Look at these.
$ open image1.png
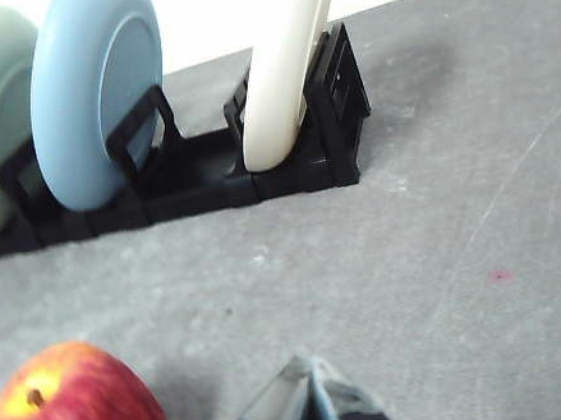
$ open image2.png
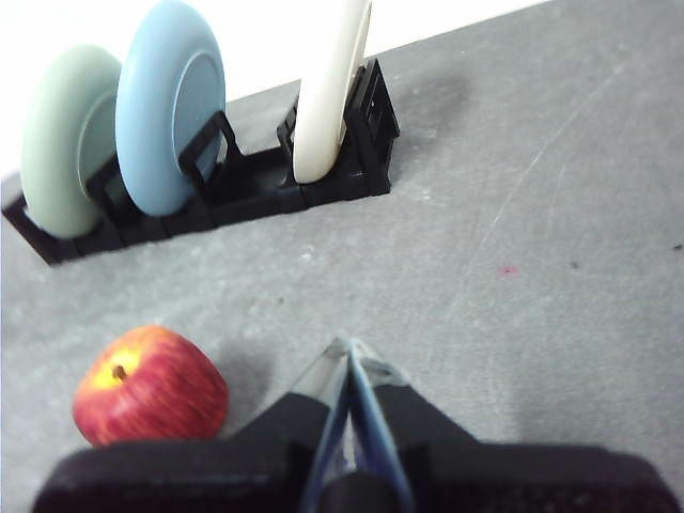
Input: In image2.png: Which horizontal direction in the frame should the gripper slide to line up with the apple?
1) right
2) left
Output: 2
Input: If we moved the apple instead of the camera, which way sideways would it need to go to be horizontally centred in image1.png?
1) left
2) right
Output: 2
